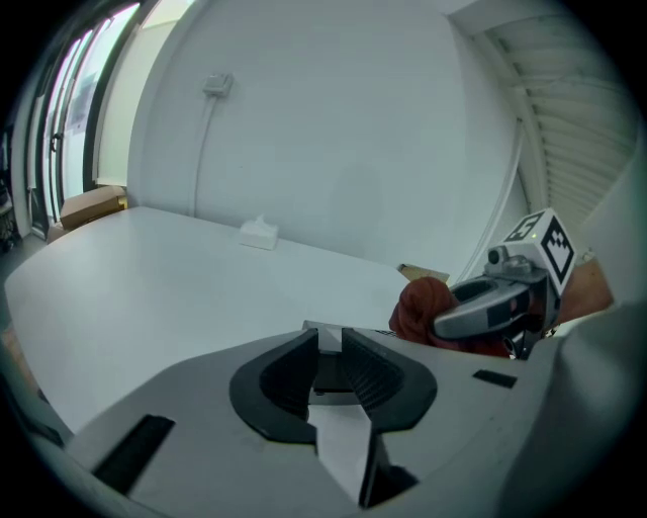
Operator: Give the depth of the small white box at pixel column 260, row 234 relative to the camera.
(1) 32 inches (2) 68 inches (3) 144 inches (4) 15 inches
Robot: (4) 15 inches
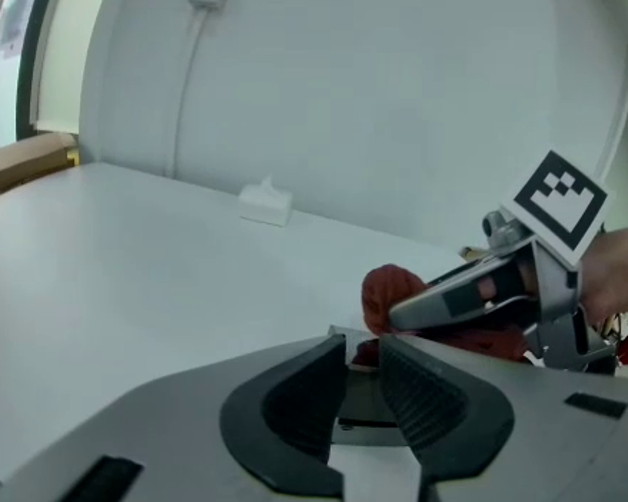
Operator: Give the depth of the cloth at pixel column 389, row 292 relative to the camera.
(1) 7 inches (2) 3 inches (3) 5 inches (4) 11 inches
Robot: (1) 7 inches
